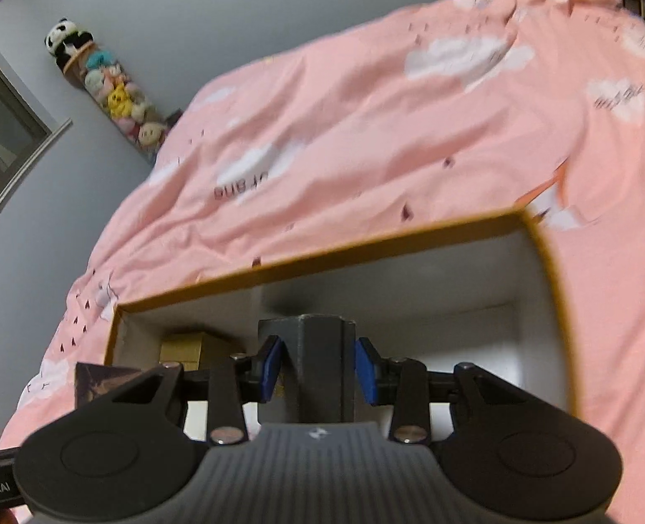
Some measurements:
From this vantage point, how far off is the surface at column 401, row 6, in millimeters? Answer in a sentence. The camera sees the surface at column 401, row 6 at a depth of 1188 mm.
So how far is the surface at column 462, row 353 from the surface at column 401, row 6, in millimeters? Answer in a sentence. The estimated distance from the surface at column 401, row 6 to the surface at column 462, row 353 is 1744 mm.
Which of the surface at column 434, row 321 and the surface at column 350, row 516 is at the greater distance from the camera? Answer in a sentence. Comparing the surface at column 434, row 321 with the surface at column 350, row 516, the object at greater depth is the surface at column 434, row 321.
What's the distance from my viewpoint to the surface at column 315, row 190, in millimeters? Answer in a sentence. The distance between the camera and the surface at column 315, row 190 comes out to 343 mm.
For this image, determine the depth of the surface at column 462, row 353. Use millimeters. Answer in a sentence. The range from the camera to the surface at column 462, row 353 is 195 mm.
